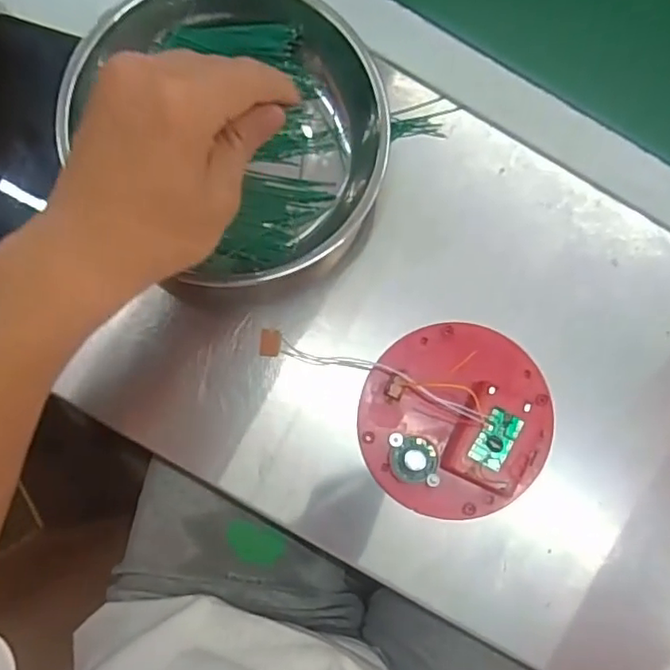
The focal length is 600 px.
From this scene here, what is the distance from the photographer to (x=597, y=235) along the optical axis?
411 mm

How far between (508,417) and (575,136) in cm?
20.2

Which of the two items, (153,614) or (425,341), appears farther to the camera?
(153,614)

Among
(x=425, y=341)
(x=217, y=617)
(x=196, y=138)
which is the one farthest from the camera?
(x=217, y=617)

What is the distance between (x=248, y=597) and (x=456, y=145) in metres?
0.380

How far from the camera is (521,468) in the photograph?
359 millimetres

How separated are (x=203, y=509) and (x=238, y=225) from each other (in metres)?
0.224

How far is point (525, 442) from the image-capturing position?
0.361 m

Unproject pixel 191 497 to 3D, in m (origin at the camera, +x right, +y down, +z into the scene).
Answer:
(-0.114, 0.135, 0.481)

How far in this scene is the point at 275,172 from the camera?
1.368 ft

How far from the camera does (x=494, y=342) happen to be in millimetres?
389

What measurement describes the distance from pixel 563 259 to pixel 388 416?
0.531 feet

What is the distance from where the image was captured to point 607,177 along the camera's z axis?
1.370ft

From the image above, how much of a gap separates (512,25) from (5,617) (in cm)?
101.4

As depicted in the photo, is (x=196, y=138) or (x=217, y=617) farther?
(x=217, y=617)

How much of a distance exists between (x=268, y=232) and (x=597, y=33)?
0.485m

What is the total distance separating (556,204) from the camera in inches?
16.26

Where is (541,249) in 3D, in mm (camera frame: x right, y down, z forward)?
(142, -54, 415)

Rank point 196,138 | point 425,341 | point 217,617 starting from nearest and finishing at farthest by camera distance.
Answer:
1. point 196,138
2. point 425,341
3. point 217,617

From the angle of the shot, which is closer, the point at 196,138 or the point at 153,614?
the point at 196,138

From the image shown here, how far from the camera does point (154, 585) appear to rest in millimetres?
478

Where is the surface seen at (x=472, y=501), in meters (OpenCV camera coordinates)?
(0.089, 0.109, 0.368)

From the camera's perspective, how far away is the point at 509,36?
72.3 cm
